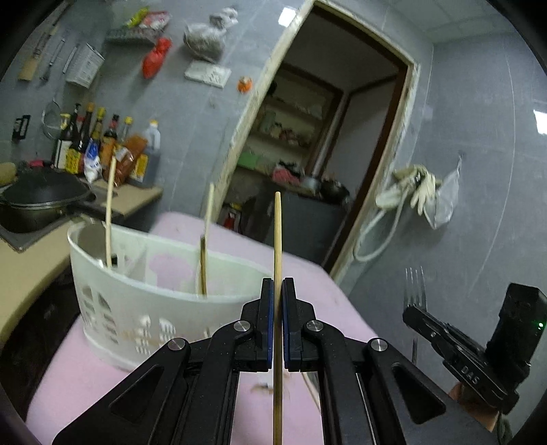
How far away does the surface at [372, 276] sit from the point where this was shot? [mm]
The camera is 987 millimetres from the surface at [372, 276].

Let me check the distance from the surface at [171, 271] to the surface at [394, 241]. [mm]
The distance is about 1000 millimetres.

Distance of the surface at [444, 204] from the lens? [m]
Roughly 0.611 metres.

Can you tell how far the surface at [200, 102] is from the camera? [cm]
Looks like 66.3 centimetres.

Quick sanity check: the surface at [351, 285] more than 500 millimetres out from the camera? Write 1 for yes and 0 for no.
1

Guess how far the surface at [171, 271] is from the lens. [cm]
The depth is 18.5 centimetres.

